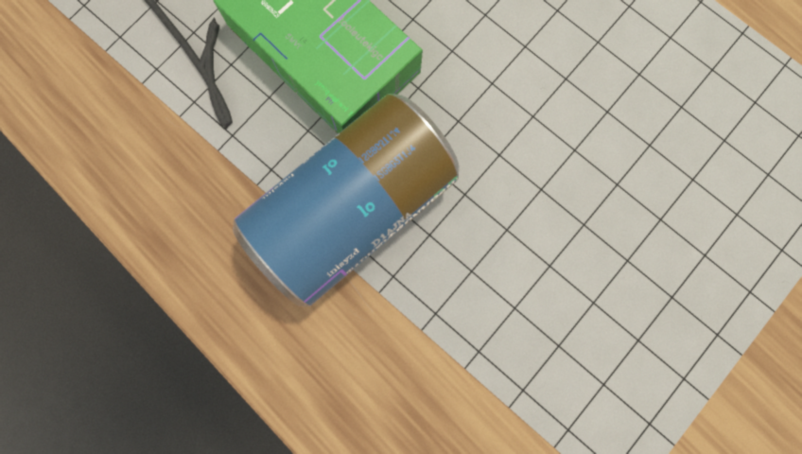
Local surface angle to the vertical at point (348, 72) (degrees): 90
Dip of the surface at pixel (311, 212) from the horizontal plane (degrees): 0
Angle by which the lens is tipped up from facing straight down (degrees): 9
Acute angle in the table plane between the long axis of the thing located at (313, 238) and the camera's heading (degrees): 47
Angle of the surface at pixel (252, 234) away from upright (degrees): 69
